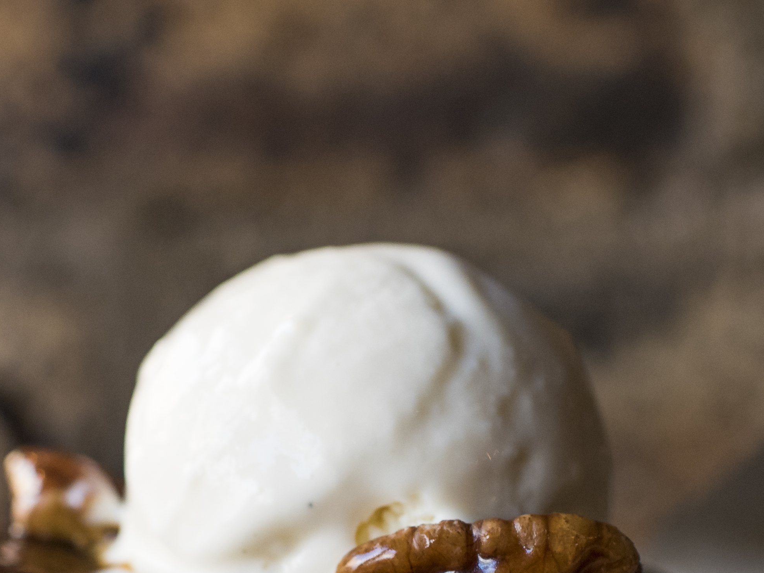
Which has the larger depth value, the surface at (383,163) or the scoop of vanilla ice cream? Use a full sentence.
As for the surface at (383,163) and the scoop of vanilla ice cream, the farther away is the surface at (383,163).

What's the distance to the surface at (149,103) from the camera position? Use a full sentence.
As far as I can tell, the surface at (149,103) is 429 millimeters from the camera.

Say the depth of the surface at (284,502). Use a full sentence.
The depth of the surface at (284,502) is 243 millimeters.

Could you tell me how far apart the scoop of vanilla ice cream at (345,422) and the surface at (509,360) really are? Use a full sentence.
From the scoop of vanilla ice cream at (345,422) to the surface at (509,360) it is 20 millimeters.

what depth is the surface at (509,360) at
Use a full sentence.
The depth of the surface at (509,360) is 250 millimeters.

